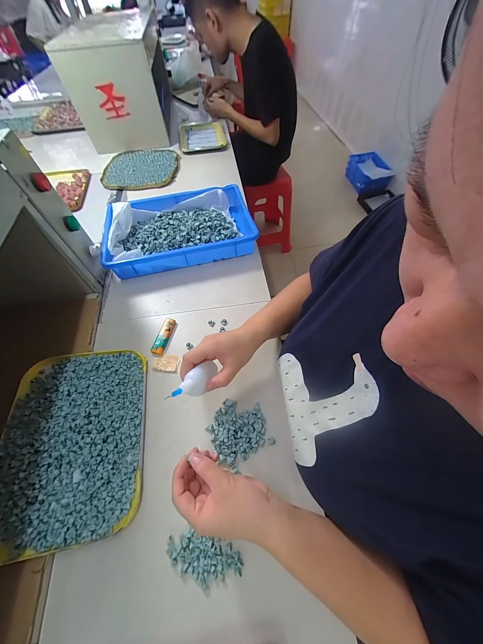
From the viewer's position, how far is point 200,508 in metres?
0.250

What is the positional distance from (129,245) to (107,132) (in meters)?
0.664

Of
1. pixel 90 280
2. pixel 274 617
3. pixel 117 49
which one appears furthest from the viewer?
pixel 117 49

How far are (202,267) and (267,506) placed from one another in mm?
489

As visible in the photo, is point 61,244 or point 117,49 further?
point 117,49

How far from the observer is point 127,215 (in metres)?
0.599

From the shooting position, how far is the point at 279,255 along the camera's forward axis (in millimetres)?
1776

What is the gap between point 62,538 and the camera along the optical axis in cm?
29.1

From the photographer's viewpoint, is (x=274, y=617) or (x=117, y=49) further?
(x=117, y=49)

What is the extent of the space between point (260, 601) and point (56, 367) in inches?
18.25

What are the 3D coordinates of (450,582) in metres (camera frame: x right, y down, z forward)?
(0.163, 0.202, 0.175)

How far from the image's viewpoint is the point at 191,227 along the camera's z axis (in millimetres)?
592

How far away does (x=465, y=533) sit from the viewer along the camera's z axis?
15.8cm

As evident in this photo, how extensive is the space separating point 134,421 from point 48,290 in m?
0.354

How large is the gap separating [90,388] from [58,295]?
0.256 metres

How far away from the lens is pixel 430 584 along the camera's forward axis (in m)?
0.197

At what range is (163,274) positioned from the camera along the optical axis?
1.851ft

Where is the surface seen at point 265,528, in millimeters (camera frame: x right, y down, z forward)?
(25, 217, 238)

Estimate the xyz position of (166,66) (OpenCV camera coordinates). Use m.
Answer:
(-0.396, -1.343, 1.184)

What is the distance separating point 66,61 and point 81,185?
0.359 m

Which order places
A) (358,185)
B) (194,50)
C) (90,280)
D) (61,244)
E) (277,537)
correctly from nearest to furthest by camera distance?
1. (277,537)
2. (61,244)
3. (90,280)
4. (194,50)
5. (358,185)

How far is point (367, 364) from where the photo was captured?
23.1 cm

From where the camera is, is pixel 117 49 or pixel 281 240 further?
pixel 281 240
